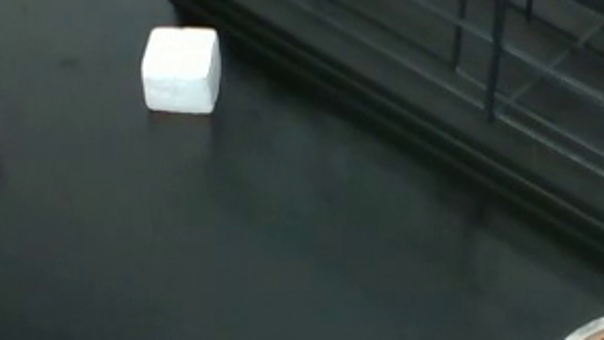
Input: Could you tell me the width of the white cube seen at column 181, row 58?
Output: 3.9cm
